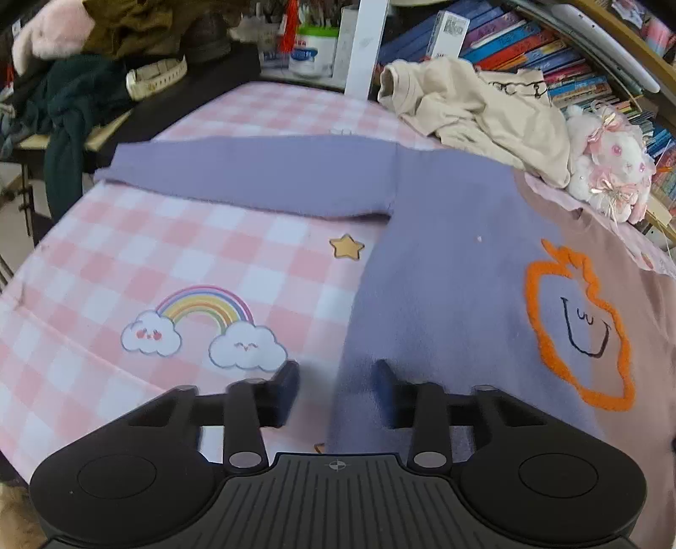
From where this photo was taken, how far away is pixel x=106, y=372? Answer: 15 cm
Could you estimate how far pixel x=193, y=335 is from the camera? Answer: 17 cm
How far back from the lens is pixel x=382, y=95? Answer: 40 cm
